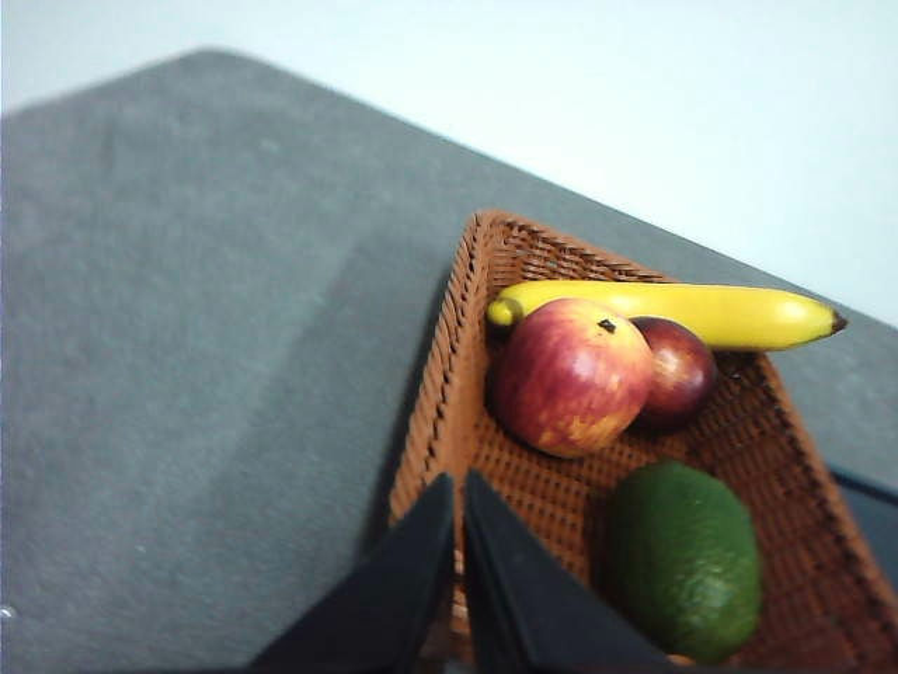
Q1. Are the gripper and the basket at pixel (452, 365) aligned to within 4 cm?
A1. Yes.

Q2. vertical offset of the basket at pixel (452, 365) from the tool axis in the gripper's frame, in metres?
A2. down: 0.027

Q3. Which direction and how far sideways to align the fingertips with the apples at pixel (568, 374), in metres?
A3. right: 0.047

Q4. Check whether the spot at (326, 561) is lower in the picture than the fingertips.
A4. Yes.

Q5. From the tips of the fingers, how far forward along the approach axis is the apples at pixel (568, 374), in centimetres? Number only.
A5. 14.9

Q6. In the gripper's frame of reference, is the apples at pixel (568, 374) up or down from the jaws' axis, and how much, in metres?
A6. down: 0.041

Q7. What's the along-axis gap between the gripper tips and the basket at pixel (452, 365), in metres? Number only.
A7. 0.126

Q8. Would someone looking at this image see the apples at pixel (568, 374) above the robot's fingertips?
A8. Yes.

